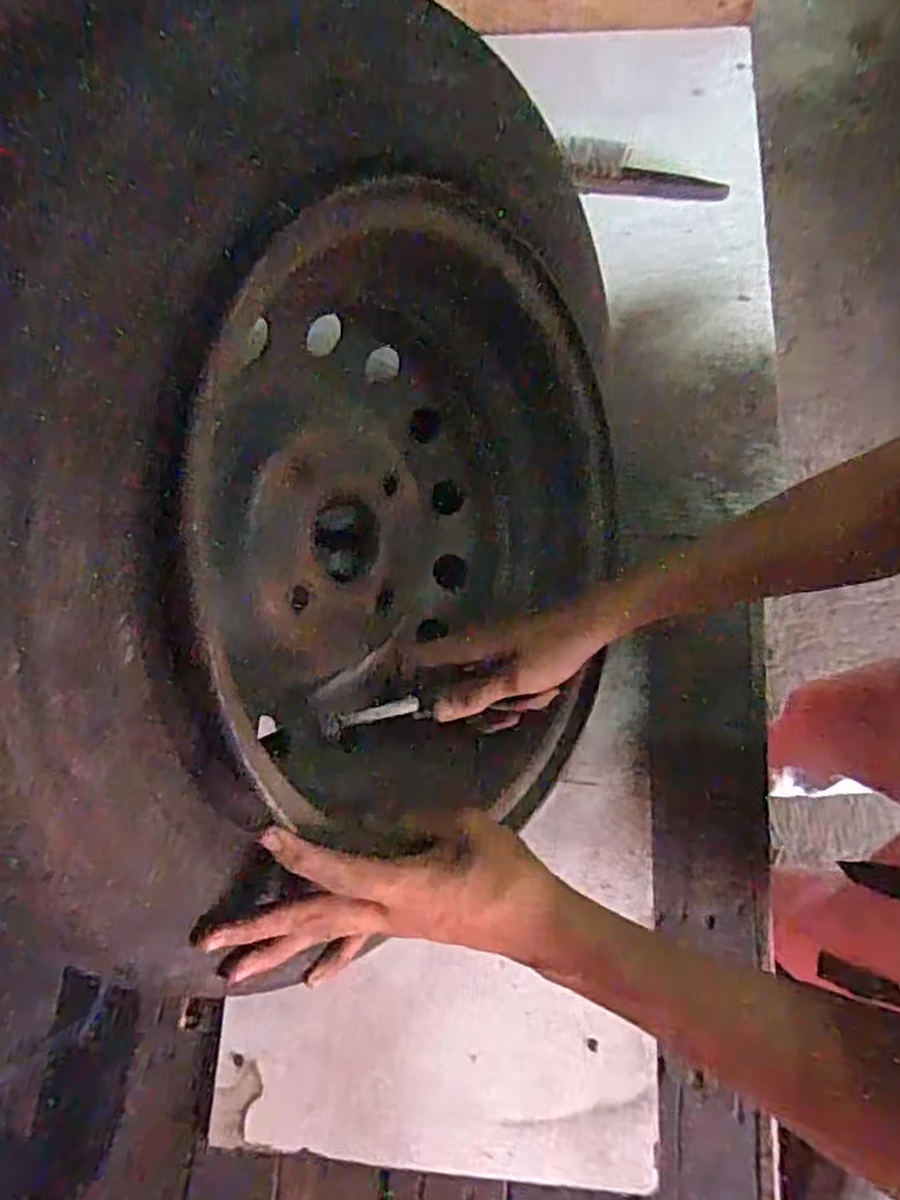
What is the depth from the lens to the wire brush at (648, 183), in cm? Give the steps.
Edges: (567, 173), (729, 186)
Actual size across the view ≈ 17.6 cm
Size in the image = √((729 − 567)² + (186 − 173)²) = 163 px
Focal length ≈ 740 px
Depth = focal length × actual size / size in the image = 740 × 17.6 / 163 = 79.9 cm
